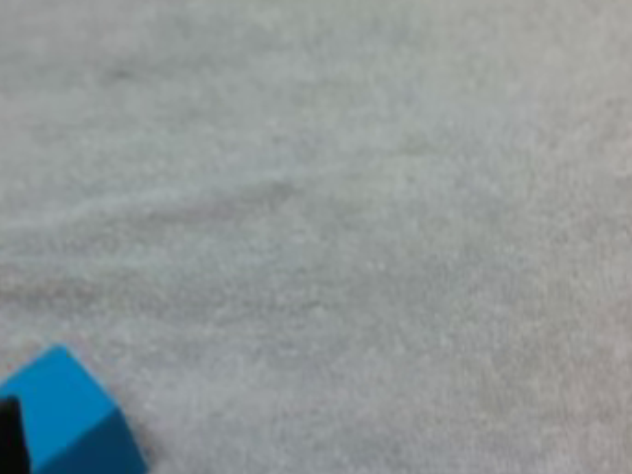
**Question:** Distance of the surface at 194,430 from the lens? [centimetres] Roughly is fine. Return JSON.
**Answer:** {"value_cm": 39}

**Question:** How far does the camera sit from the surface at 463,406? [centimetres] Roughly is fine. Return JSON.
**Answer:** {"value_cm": 39}

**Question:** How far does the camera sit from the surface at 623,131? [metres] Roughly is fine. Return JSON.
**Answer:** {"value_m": 0.47}

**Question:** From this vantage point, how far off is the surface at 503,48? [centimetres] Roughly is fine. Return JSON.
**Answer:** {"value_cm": 52}

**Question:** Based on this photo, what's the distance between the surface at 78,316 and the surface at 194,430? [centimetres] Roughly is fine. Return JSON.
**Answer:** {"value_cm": 7}

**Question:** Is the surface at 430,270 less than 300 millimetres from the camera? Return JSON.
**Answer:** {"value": false}

